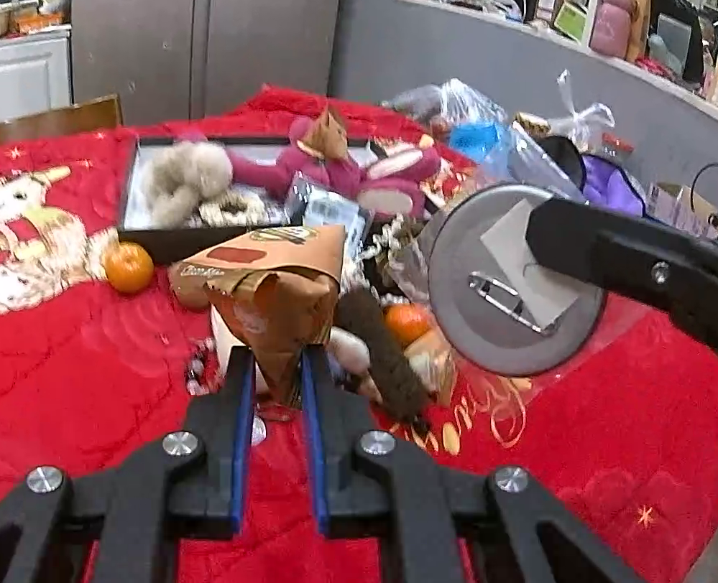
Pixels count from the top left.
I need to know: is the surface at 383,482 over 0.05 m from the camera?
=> yes
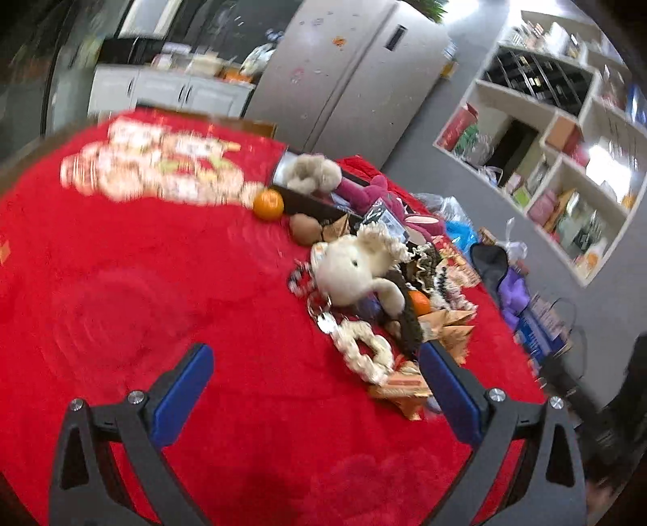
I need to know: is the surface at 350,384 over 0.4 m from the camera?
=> no
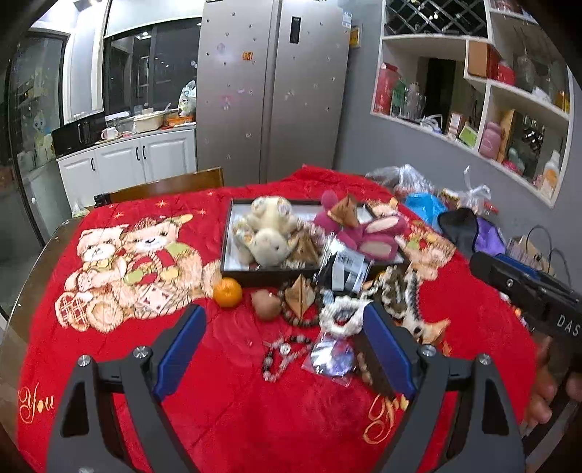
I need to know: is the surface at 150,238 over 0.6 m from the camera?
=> no
